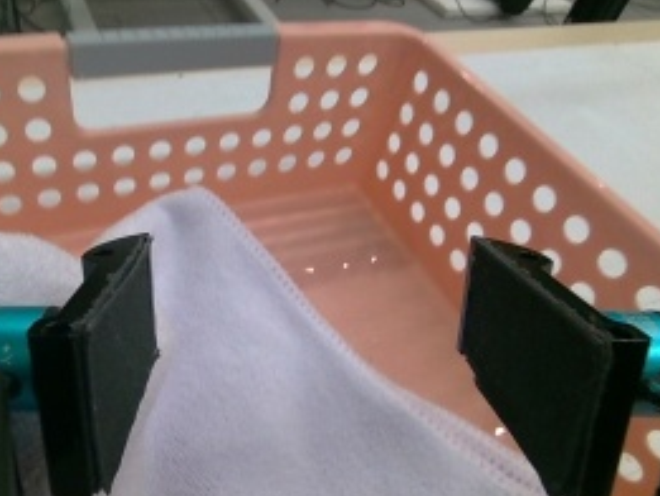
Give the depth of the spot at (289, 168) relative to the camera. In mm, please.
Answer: 256 mm
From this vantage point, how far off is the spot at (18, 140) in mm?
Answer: 181 mm
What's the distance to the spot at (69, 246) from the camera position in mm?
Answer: 213 mm
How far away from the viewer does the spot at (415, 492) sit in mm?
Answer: 158 mm
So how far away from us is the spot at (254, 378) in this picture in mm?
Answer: 164 mm
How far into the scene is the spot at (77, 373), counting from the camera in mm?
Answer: 65 mm
